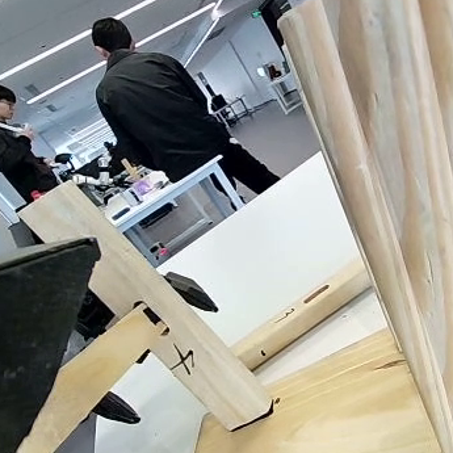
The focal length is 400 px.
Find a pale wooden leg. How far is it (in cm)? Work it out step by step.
Location: (125, 281)
Opposite edges: (43, 197), (258, 417)
Size in the image = sqrt((258 - 43)**2 + (417 - 197)**2) = 308 px
Actual size ~ 22.0 cm
Depth = focal length * actual size / size in the image = 400 * 22.0 / 308 = 28.6 cm
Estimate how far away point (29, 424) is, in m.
0.071
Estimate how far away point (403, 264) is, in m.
0.142
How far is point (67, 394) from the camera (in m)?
0.231
